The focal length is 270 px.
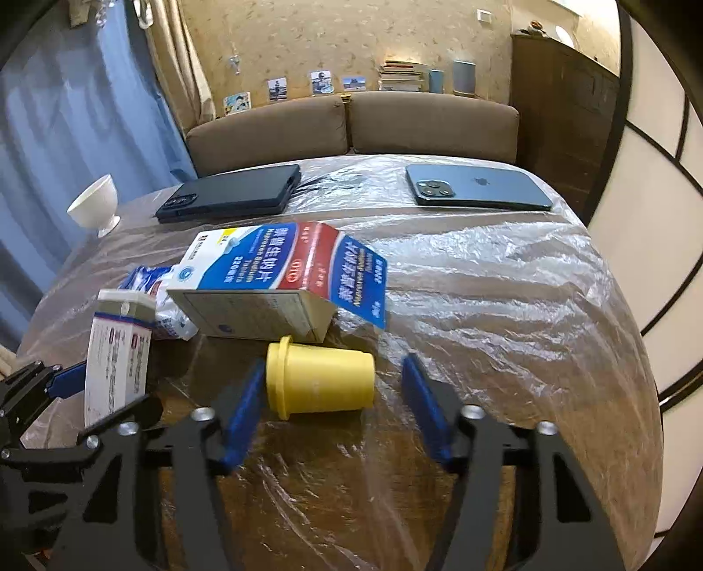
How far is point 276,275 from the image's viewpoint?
0.348 ft

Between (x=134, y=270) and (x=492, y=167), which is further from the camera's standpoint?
(x=492, y=167)

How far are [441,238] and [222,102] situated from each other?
1685 mm

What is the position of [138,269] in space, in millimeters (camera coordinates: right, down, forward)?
(-144, -19, 156)

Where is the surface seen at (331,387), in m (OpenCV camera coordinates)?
(-0.003, 0.034, 0.097)

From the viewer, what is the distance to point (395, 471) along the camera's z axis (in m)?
0.091

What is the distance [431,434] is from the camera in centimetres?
7.4

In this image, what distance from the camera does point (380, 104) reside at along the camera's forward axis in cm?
105.7

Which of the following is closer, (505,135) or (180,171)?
(505,135)

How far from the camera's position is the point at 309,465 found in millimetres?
96

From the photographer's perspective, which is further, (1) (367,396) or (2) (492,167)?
(2) (492,167)

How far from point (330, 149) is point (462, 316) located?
1348mm

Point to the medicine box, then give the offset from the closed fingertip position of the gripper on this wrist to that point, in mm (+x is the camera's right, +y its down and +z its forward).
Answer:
(119, 352), offset (-111, -9, -28)

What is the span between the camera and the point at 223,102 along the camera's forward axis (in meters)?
1.191

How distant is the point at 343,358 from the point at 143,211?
13.37 inches

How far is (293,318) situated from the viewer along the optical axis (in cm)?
11.6

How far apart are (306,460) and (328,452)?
10mm

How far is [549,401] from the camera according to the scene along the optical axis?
9.5cm

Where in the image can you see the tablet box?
(273, 272)

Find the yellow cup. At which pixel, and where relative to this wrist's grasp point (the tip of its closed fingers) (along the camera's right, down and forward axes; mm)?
[321,380], offset (-8, -6, -34)
